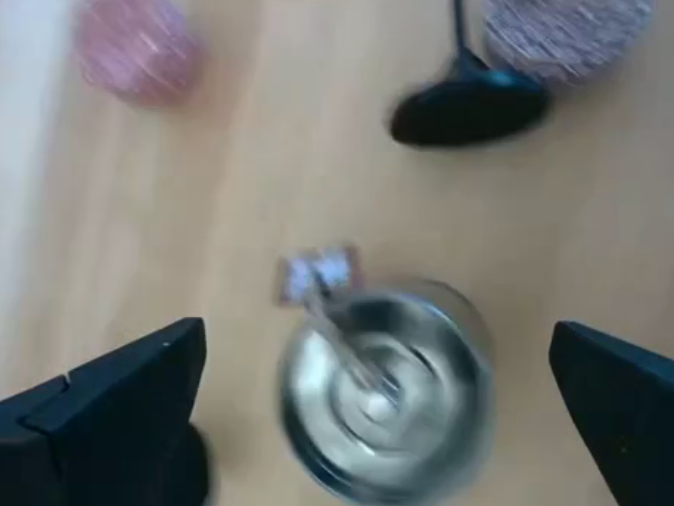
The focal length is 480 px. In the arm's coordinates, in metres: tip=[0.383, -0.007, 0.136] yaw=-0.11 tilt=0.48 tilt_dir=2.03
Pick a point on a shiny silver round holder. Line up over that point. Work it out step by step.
Shiny silver round holder: pixel (382, 393)
Spot straight below the gripper: (406, 320)
Error right in the picture: about -0.008 m
Error up in the picture: about -0.025 m
Picture right, in the arm's axes = (cos(yaw), sin(yaw)) = (cos(-0.11), sin(-0.11)) = (0.994, -0.110)
Picture up, in the arm's axes = (-sin(yaw), cos(yaw)) = (0.110, 0.994)
Move = error right * picture right + error up * picture up = -0.008 * (0.994, -0.110) + (-0.025) * (0.110, 0.994) = (-0.011, -0.024) m
Target = tip + move = (0.383, -0.007) + (-0.011, -0.024) = (0.372, -0.031) m
Length of the move = sqrt((-0.011)^2 + (-0.024)^2) = 0.026 m
Lined up before moving (within 0.02 m)? 0.026 >= 0.02, so no
